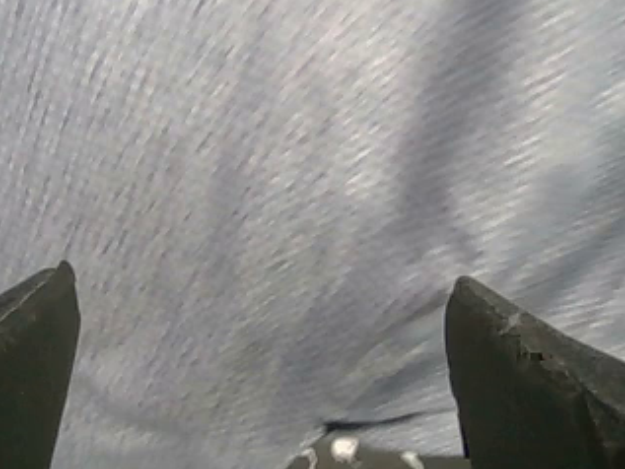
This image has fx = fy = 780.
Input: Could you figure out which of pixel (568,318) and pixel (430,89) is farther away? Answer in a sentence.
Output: Comparing how far pixel (568,318) and pixel (430,89) are from the camera, the farther is pixel (568,318).
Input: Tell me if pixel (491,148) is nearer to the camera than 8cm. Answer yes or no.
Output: No
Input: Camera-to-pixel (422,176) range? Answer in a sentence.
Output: The camera's distance to pixel (422,176) comes out to 19.5cm.
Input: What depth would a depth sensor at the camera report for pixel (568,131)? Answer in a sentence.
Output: The camera is separated from pixel (568,131) by 19.0cm.
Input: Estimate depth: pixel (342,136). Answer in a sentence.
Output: In this image, the depth of pixel (342,136) is roughly 19.0cm.
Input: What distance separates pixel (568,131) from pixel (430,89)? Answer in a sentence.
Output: The direct distance between pixel (568,131) and pixel (430,89) works out to 3.6cm.
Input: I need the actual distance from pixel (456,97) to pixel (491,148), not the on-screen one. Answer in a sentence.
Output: Pixel (456,97) and pixel (491,148) sit about 1.6cm from each other.
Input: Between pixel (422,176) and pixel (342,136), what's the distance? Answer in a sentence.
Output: The distance from pixel (422,176) to pixel (342,136) is 2.3cm.
